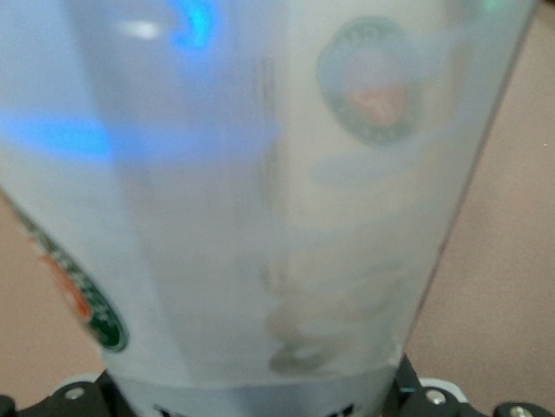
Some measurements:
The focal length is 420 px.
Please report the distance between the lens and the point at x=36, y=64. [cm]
13.1 centimeters

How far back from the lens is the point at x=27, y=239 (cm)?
21.6 centimeters

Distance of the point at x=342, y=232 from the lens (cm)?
12.6 centimeters

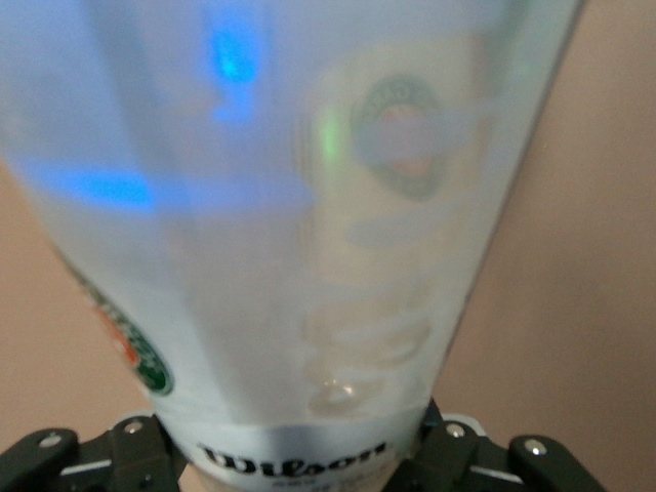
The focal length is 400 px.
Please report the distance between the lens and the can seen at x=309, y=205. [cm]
13.8 centimeters

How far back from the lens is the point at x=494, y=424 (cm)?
20.7 centimeters

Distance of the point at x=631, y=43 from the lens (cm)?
32.5 centimeters

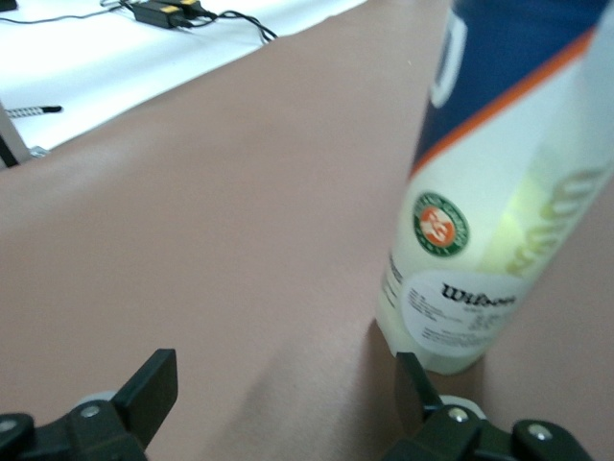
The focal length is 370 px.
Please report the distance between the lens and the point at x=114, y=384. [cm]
22.3 centimeters

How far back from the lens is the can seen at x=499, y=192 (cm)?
13.4 centimeters

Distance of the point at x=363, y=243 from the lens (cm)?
31.4 centimeters

